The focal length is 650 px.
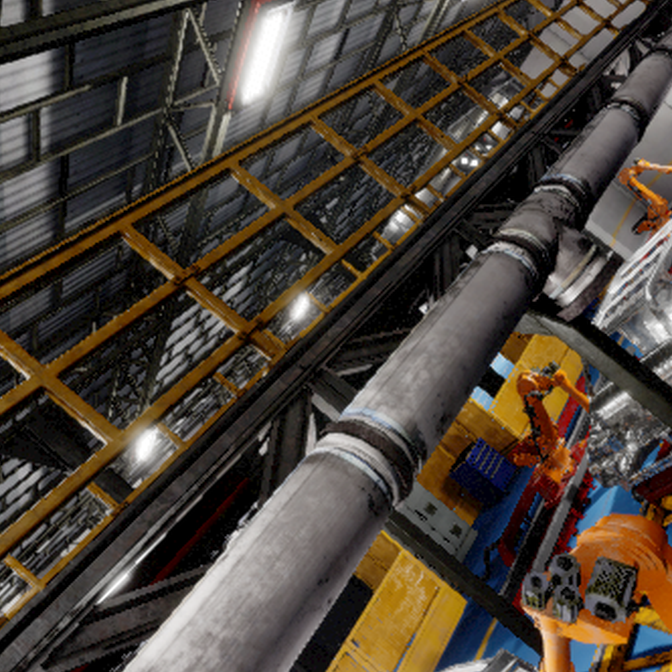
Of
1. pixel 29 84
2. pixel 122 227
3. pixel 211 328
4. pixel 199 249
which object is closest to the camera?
pixel 122 227

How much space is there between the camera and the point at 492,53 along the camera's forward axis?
7095 mm

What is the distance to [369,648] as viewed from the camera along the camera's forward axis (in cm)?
1045

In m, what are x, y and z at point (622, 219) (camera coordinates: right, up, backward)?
(9.34, 3.76, -20.59)

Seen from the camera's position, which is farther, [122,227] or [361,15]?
[361,15]

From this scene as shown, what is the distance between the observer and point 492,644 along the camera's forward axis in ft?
30.5

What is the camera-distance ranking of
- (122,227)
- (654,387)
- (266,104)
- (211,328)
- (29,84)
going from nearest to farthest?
(122,227) → (654,387) → (29,84) → (266,104) → (211,328)

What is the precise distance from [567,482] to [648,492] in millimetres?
2773

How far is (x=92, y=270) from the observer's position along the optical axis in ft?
40.5

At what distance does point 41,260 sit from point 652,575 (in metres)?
3.48

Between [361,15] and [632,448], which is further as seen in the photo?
[361,15]

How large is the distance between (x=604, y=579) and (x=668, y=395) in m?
2.45

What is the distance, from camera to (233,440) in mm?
3379

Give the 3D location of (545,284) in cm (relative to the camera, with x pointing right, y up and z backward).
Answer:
(143, 35, -433)

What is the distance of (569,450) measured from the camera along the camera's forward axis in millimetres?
10795

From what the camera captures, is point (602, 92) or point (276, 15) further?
point (276, 15)

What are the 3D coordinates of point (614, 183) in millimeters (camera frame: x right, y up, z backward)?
(9511, 5178, -21615)

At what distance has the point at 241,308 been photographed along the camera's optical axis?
2298cm

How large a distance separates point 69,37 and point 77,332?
310 inches

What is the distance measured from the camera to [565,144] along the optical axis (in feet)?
32.7

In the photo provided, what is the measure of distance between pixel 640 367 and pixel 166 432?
514 cm

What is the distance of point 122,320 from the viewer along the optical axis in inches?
141

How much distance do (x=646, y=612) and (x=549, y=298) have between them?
365 cm
